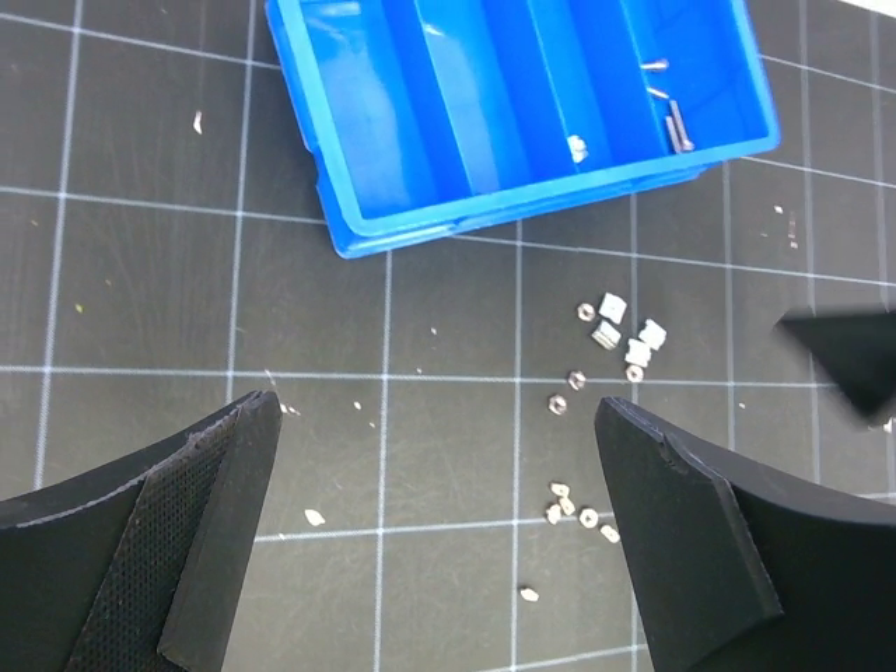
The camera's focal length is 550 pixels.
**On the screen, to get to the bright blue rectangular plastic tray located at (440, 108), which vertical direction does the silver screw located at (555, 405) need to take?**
Up.

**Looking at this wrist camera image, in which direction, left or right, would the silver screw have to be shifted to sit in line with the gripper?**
Left.

